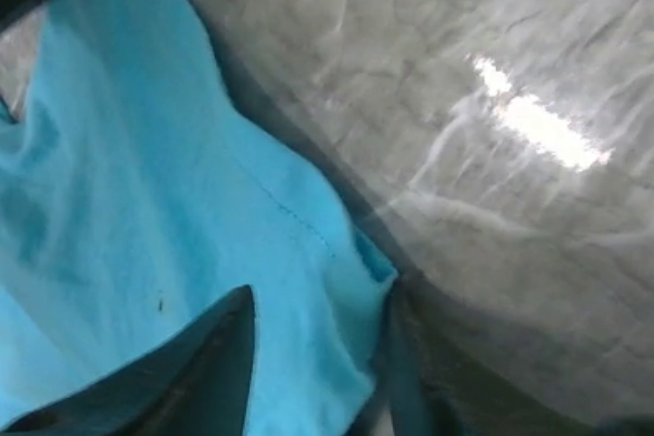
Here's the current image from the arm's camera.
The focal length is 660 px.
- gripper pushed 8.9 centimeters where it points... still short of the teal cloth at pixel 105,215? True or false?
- false
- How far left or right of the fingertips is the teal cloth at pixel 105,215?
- left: 73 millimeters
